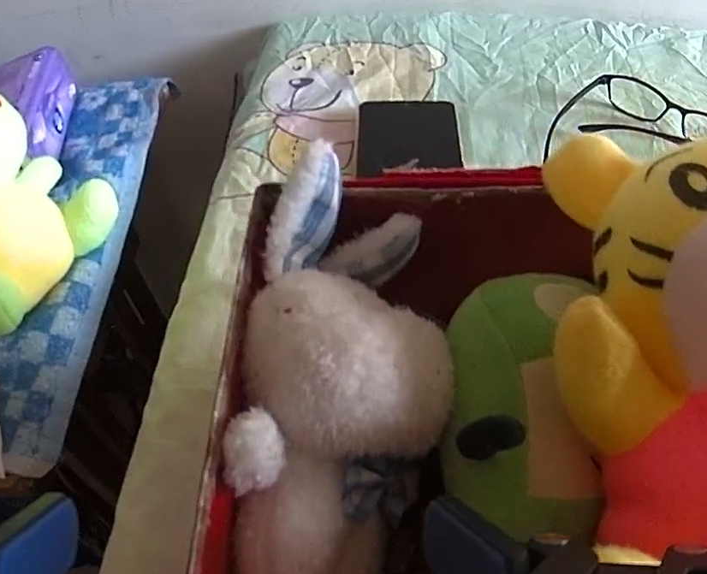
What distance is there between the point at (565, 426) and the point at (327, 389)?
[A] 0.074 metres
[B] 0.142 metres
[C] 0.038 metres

[A]

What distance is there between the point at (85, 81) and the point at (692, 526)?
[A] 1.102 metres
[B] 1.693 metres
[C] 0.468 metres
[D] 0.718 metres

[D]

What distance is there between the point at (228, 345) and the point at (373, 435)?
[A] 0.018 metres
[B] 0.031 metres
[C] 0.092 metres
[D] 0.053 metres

[D]

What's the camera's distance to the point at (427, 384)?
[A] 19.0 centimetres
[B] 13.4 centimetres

[A]

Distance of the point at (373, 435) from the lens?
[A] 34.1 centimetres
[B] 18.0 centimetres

[B]

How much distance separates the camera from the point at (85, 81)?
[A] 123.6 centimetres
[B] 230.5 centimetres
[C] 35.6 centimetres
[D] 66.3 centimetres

[D]

